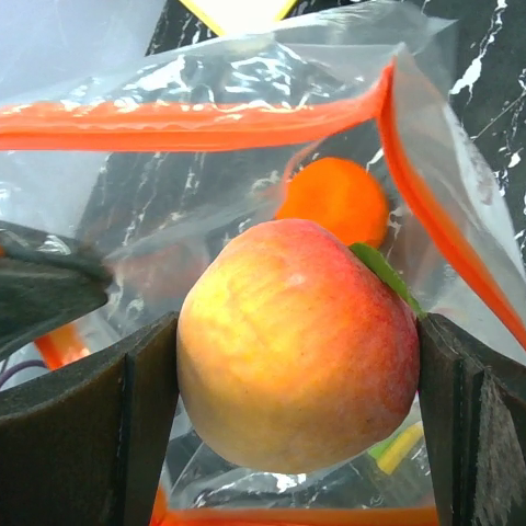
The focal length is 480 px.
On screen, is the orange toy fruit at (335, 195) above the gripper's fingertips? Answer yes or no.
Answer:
yes
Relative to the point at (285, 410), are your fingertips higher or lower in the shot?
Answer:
higher
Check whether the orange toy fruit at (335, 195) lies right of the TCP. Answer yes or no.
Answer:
yes
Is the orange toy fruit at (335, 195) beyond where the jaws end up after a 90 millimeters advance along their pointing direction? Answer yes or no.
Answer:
yes
